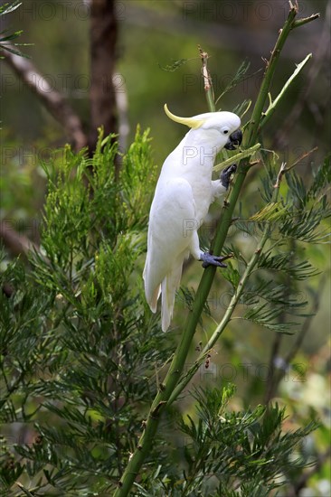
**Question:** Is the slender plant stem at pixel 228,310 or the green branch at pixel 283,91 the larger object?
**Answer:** the slender plant stem

